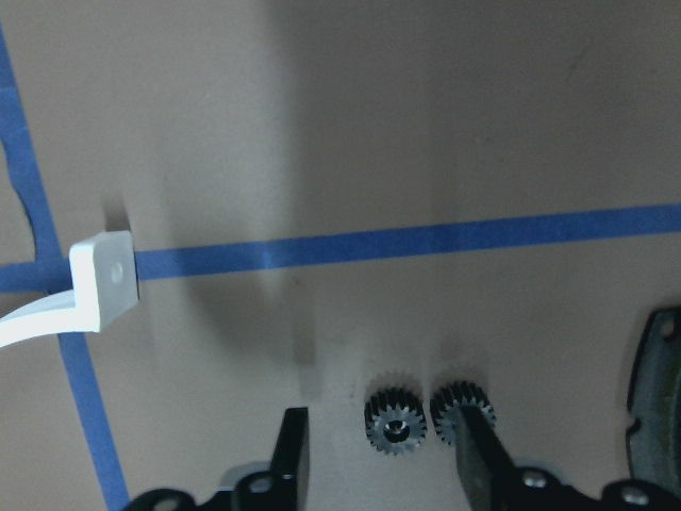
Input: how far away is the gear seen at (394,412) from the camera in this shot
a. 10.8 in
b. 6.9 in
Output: b.
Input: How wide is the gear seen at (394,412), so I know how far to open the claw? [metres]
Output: 0.022 m
